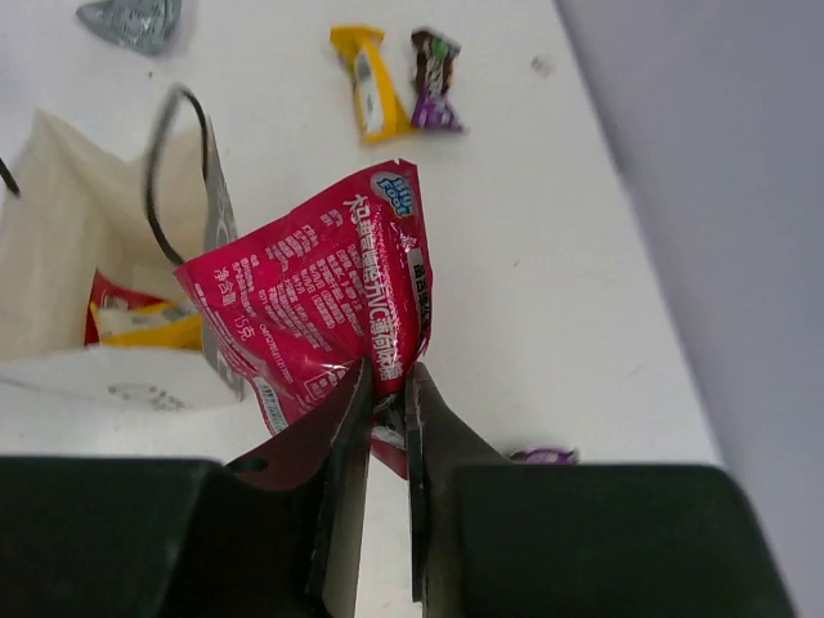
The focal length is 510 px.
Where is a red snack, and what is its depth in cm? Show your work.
Position in the image: (323, 304)
Edge pixels: (291, 213), (387, 395)
Span in pixels = √((387 - 291)² + (395 - 213)²) = 206 px
Real span ≈ 5.7 cm
Distance = focal length × real span / span in pixels = 510 × 5.7 / 206 = 14.1 cm
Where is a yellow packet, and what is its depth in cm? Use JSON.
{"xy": [143, 330], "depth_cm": 35.5}
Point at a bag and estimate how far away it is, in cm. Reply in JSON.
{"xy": [63, 192], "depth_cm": 26.9}
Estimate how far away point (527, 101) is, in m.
0.596
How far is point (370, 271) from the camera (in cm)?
13.1
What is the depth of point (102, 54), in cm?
47.8
